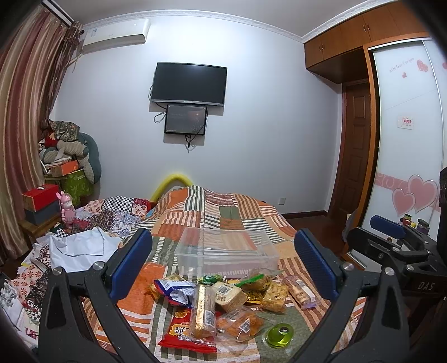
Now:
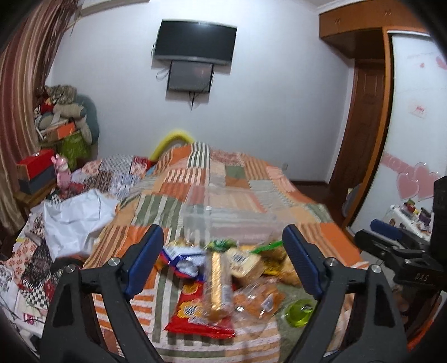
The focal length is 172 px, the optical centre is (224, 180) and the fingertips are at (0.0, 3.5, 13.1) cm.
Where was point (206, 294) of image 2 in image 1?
[192, 317]
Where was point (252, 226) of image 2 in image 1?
[241, 262]
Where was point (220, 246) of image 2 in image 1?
[208, 280]
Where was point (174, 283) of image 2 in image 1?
[168, 310]
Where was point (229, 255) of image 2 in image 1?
[215, 288]
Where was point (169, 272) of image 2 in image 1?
[165, 301]
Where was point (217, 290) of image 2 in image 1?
[201, 314]
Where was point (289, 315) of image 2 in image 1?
[268, 337]
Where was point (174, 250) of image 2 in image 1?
[168, 283]
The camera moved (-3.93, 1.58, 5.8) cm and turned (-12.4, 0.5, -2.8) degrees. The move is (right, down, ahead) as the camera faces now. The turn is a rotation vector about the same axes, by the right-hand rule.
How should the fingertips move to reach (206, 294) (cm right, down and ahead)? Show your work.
Match in image 1: (192, 317)
Lens distortion: too large to triangulate
Depth ~ 19.5 cm
Right of the camera ~ -2.4 cm
Down from the camera ~ 15.4 cm
Offset = (right, down, depth) - fingertips = (-2.4, 15.4, 19.5) - (0.0, 3.5, 13.1) = (-2.4, 11.9, 6.4) cm
Between the fingers? no
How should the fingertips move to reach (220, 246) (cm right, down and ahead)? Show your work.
Match in image 1: (208, 280)
Lens distortion: too large to triangulate
Depth ~ 32.1 cm
Right of the camera ~ -0.7 cm
Down from the camera ~ 13.0 cm
Offset = (right, down, depth) - fingertips = (-0.7, 13.0, 32.1) - (0.0, 3.5, 13.1) = (-0.7, 9.5, 19.0) cm
Between the fingers? no
